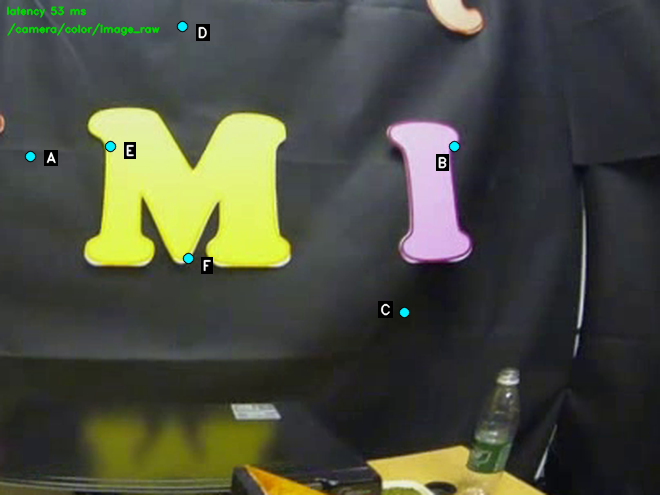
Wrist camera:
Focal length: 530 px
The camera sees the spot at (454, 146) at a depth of 93cm.
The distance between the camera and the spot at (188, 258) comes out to 75cm.
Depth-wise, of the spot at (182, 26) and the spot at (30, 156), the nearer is the spot at (30, 156).
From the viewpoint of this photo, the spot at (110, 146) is 70cm away.
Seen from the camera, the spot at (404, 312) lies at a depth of 88cm.
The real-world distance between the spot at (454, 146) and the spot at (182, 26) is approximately 53cm.
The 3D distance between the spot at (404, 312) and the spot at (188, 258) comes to 38cm.
